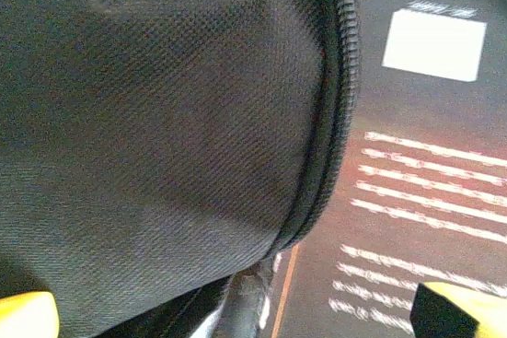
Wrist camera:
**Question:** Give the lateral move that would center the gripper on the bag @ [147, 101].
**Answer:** 0.9 in left

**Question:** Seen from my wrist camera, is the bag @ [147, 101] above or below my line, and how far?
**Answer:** 1.9 in up

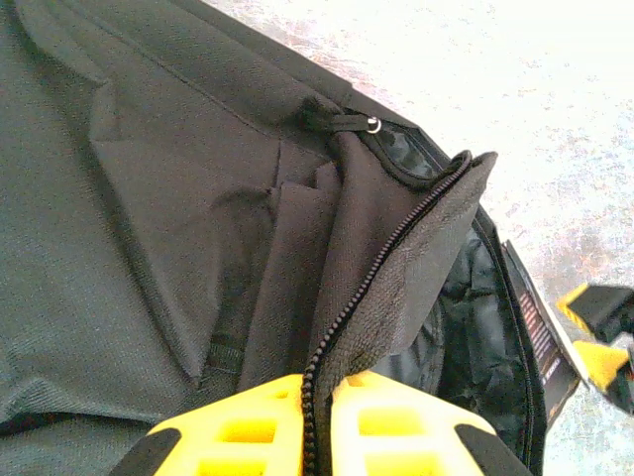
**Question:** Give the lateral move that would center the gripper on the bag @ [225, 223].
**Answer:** 2.4 in left

